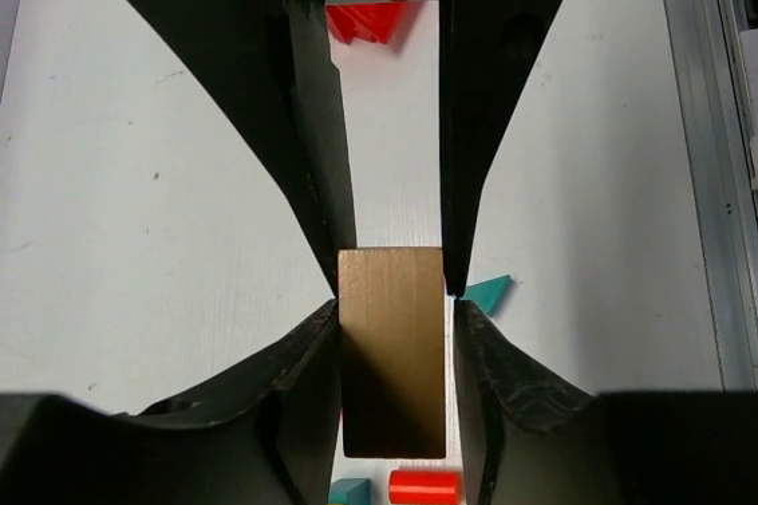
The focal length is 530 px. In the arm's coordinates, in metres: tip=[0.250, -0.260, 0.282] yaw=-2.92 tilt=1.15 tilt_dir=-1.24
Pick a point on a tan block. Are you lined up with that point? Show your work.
Tan block: at (391, 354)
Where the gripper would land if it went straight down: (399, 310)
Offset right in the image ≈ 0.006 m
Offset up in the image ≈ -0.014 m
Image right, in the arm's axes = (cos(yaw), sin(yaw)) = (cos(-2.92), sin(-2.92)) = (-0.976, -0.220)
Image up, in the arm's axes = (-sin(yaw), cos(yaw)) = (0.220, -0.976)
Move = offset right × image right + offset up × image up = 0.006 × (-0.976, -0.220) + (-0.014) × (0.220, -0.976) = (-0.009, 0.012) m
Target = tip + move = (0.250, -0.260) + (-0.009, 0.012) = (0.241, -0.248) m
Distance to move = √((-0.009)² + 0.012²) = 0.015 m
Lined up (within 0.02 m)? 0.015 < 0.02, so yes
